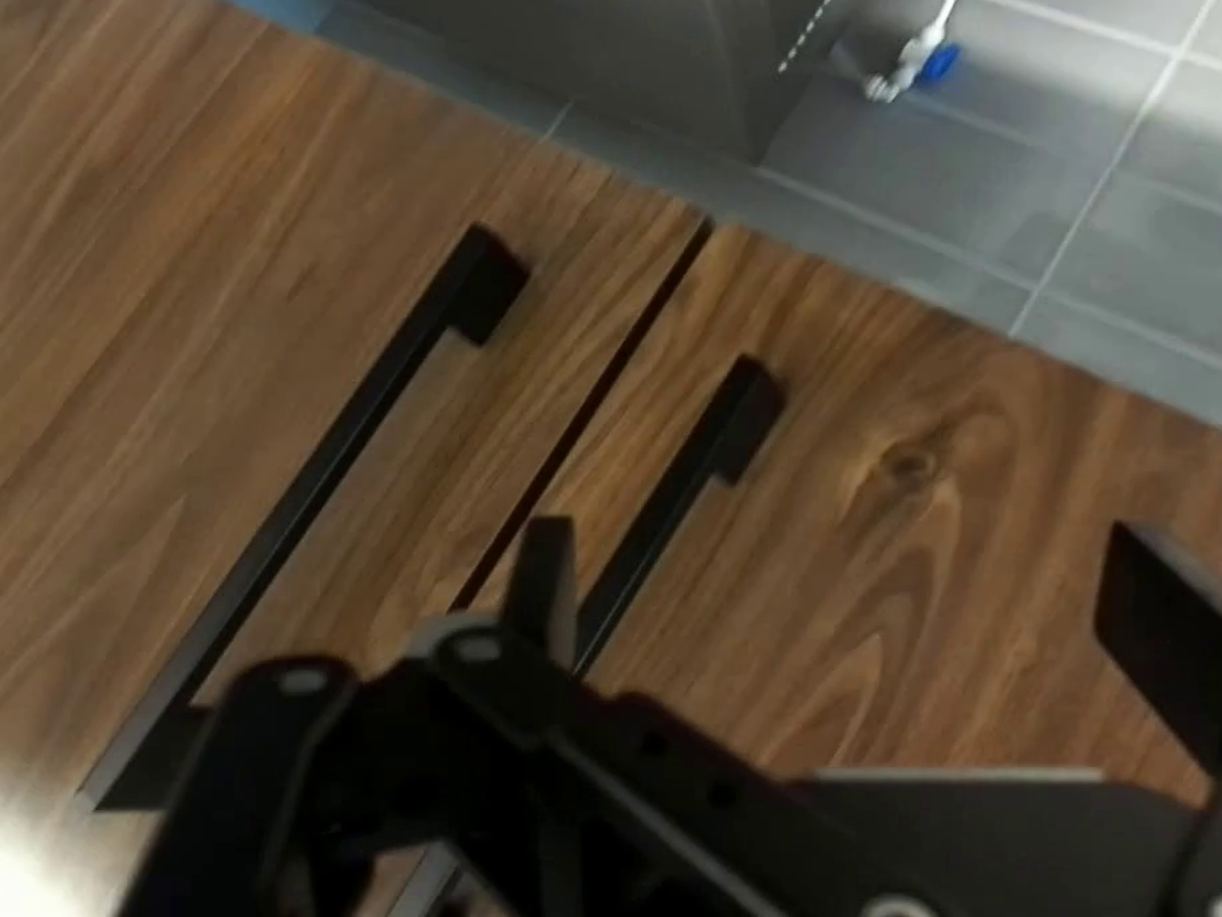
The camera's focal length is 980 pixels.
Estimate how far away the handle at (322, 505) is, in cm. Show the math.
Actual size: about 21.4 cm
Opposite edges: (110, 809), (504, 247)
Apparent size = sqrt((504 - 110)^2 + (809 - 247)^2) = 686 px
Depth = focal length * actual size / apparent size = 980 * 21.4 / 686 = 30.6 cm
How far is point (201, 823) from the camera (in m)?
0.087
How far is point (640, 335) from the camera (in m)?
0.335
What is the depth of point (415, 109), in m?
0.388
